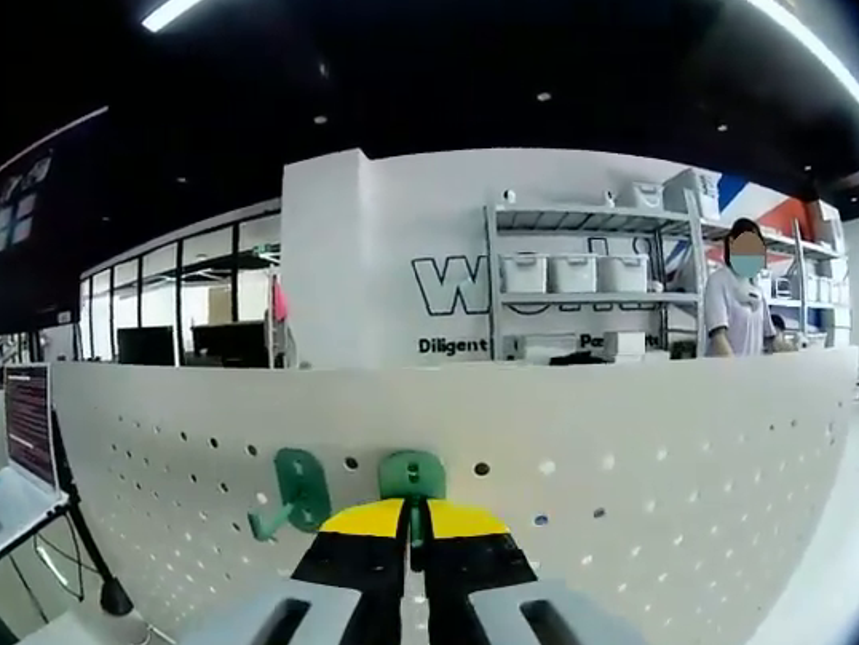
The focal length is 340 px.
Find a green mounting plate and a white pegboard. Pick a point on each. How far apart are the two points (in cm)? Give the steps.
Green mounting plate: at (409, 474), depth ≈ 12.0 cm
White pegboard: at (665, 487), depth ≈ 10.4 cm
Difference in the image plane ≈ 11.1 cm
Depth difference = 12.0 - 10.4 = 1.6 cm
Distance = √(difference in the image plane² + depth difference²) = √(11.1² + 1.6²) = 11.2 cm
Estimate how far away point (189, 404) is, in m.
0.146
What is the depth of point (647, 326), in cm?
226.4
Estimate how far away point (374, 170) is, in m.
2.650
